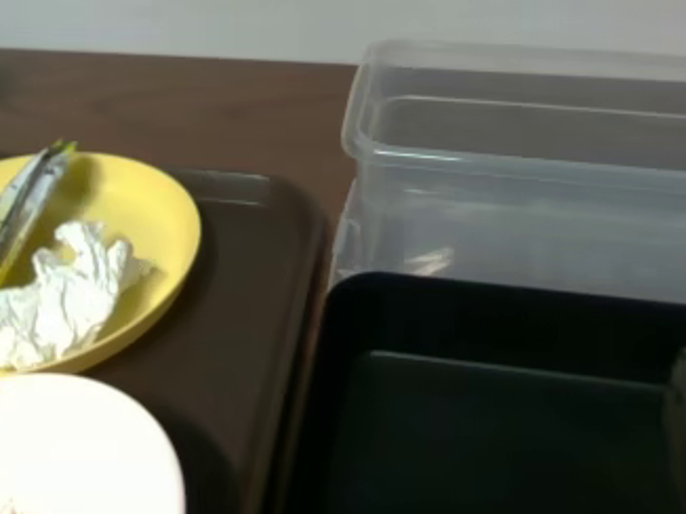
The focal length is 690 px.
Straight-line distance, gripper fingertips to the yellow plate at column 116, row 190 in millimeters? Reply in plain English.
Answer: 346 millimetres in a straight line.
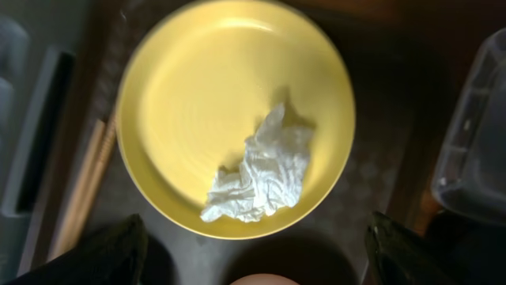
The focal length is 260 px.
Straight-line distance, gripper fingertips to the yellow plate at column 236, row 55 in millimeters? Reply in plain English.
Answer: 156 millimetres in a straight line.
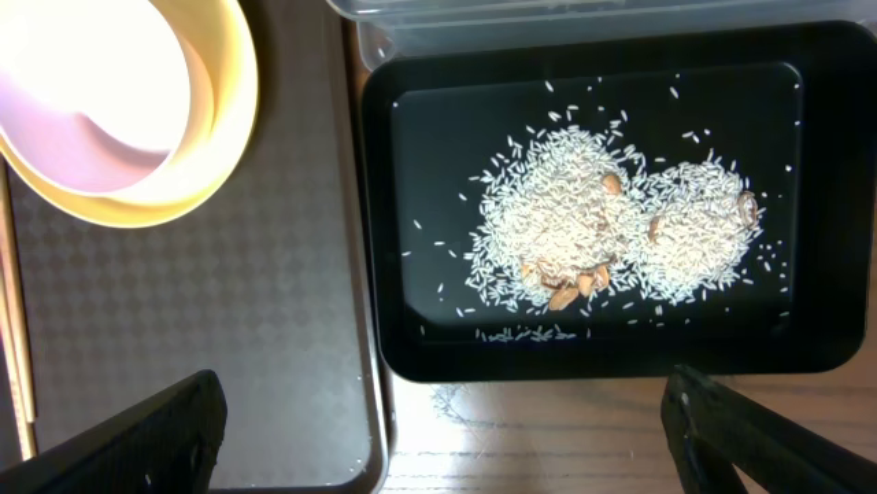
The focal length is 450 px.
Straight-line distance, gripper fingertips to the yellow plate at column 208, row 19 in millimeters? Reply in plain English.
Answer: 289 millimetres in a straight line.
